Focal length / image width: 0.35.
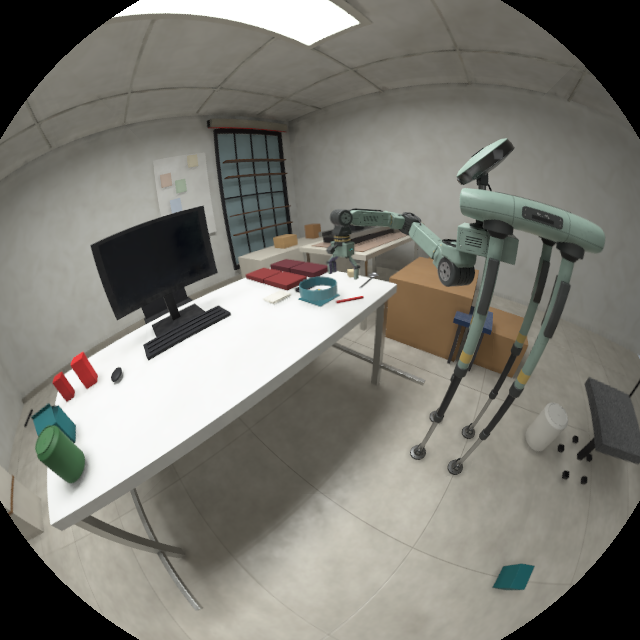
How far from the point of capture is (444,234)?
2808mm

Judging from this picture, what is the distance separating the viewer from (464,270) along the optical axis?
63.3 centimetres

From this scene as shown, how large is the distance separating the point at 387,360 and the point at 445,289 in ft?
2.44

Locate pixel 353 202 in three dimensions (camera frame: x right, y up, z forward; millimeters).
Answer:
(605, 2123, 3586)

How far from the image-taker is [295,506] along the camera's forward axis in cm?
84.5

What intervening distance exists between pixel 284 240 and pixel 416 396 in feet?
7.84

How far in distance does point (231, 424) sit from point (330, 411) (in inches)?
27.11

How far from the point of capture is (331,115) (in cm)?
284.9

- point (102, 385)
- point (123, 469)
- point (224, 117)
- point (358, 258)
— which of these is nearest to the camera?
point (123, 469)

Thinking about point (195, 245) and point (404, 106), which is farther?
point (404, 106)

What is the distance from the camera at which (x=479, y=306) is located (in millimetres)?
529

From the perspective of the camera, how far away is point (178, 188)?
8.192ft

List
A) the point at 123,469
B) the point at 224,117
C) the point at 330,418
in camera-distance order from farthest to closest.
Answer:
the point at 224,117
the point at 330,418
the point at 123,469

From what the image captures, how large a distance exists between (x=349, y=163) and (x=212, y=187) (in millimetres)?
2423

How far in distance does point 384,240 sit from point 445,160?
5.840 ft

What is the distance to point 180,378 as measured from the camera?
649 millimetres

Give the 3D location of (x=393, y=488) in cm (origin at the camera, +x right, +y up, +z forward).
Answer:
(38.5, -88.2, 88.0)

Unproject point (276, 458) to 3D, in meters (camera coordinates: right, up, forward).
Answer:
(-0.255, -0.810, 1.104)

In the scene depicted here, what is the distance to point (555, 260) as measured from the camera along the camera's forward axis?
170.6cm

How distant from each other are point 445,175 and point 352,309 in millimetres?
2959

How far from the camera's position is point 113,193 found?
179.8cm

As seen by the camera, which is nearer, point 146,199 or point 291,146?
point 146,199

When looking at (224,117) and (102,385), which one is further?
(224,117)
